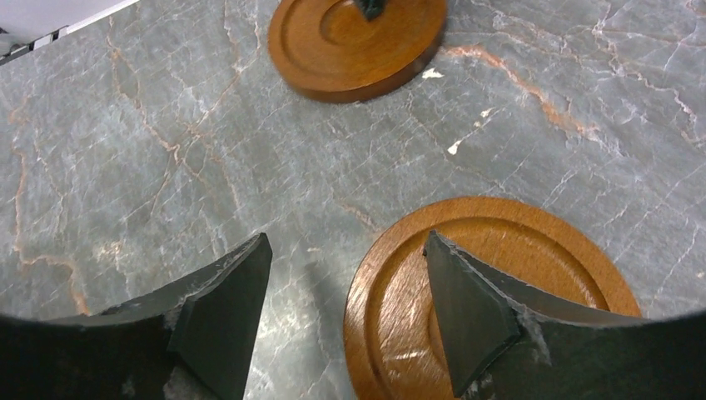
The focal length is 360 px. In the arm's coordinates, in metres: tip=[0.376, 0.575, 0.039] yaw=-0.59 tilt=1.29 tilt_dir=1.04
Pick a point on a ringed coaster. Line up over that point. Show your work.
Ringed coaster: pixel (346, 57)
Where the gripper would land: (359, 255)
Gap right in the picture ≈ -0.003 m
Gap up in the picture ≈ 0.111 m
Picture right, in the arm's axes = (cos(yaw), sin(yaw)) = (cos(-0.59), sin(-0.59)) = (0.831, -0.556)
Picture up, in the arm's axes = (-sin(yaw), cos(yaw)) = (0.556, 0.831)
Move = gap right × picture right + gap up × picture up = -0.003 × (0.831, -0.556) + 0.111 × (0.556, 0.831) = (0.059, 0.094) m
New position = tip + move = (0.376, 0.575) + (0.059, 0.094) = (0.435, 0.669) m
Distance to move = √(0.059² + 0.094²) = 0.111 m
Already lined up (within 0.02 m)? 0.111 ≥ 0.02, so no
